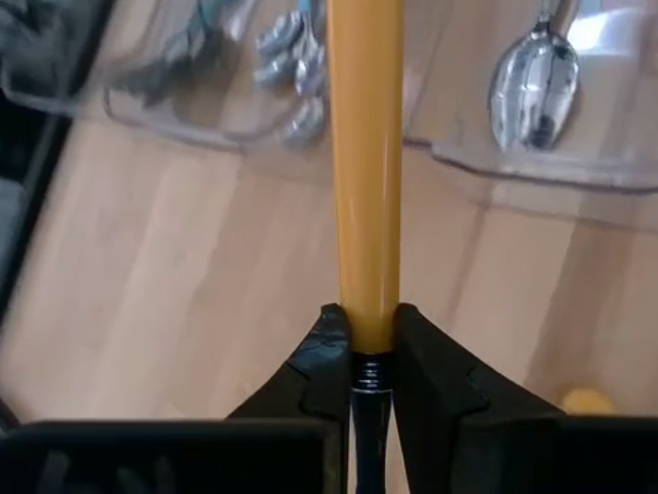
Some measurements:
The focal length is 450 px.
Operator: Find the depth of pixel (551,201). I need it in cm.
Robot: The distance between the lens and pixel (551,201) is 22.9 cm.
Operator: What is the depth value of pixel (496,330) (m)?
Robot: From the viewpoint of this photo, pixel (496,330) is 0.231 m away.
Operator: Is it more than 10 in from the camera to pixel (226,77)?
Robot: yes
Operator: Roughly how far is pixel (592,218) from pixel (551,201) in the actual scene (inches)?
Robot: Pixel (592,218) and pixel (551,201) sit about 0.8 in from each other.
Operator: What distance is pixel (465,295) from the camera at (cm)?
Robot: Seen from the camera, pixel (465,295) lies at a depth of 24.4 cm.
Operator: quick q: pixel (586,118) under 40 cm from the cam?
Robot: yes
